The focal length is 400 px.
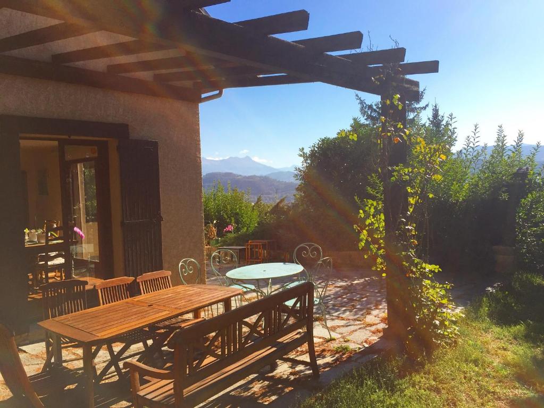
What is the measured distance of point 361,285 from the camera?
22.0ft

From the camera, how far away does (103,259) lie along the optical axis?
557cm

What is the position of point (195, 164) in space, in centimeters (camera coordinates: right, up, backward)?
(-121, 63, -634)

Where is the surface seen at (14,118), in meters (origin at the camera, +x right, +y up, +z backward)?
(-2.78, 0.92, -4.32)

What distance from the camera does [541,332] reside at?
4.12 m

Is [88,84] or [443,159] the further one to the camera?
[88,84]

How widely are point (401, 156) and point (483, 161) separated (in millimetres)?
4672

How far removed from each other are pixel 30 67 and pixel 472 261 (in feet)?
24.4

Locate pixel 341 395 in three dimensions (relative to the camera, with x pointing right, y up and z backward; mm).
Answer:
(495, -1370, -2867)

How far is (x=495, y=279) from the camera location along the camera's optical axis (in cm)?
673

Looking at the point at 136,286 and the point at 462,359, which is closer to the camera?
the point at 462,359

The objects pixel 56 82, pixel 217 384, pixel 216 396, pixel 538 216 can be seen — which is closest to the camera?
pixel 217 384

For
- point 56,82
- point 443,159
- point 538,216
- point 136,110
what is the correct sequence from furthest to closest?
point 538,216
point 136,110
point 56,82
point 443,159

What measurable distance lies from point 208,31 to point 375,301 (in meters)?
4.29

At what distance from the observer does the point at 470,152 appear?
7708 mm

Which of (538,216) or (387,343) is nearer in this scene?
(387,343)

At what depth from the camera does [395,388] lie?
2978mm

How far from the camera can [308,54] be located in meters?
3.57

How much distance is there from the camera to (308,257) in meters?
8.63

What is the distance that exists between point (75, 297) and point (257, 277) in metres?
1.73

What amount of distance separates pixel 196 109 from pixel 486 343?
5.05m

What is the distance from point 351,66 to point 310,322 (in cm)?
251

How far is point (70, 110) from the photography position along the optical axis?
15.9 feet
